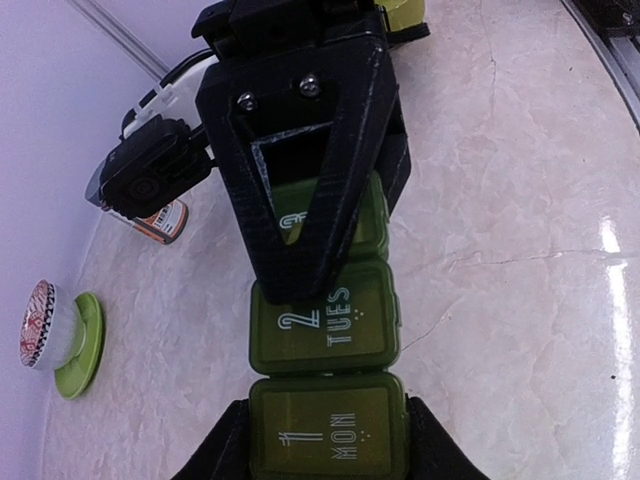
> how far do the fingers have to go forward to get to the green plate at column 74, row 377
18.6 cm in the pointing direction.
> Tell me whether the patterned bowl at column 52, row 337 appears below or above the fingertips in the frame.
The patterned bowl at column 52, row 337 appears above the fingertips in the frame.
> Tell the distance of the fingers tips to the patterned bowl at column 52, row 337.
I estimate 39.8 cm.
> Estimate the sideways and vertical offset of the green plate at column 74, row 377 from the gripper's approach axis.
The in-plane displacement from the gripper axis to the green plate at column 74, row 377 amounts to 32.6 cm to the left and 23.4 cm down.
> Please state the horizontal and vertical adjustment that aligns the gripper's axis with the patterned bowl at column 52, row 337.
Move the gripper 31.8 cm to the left and 15.8 cm down.
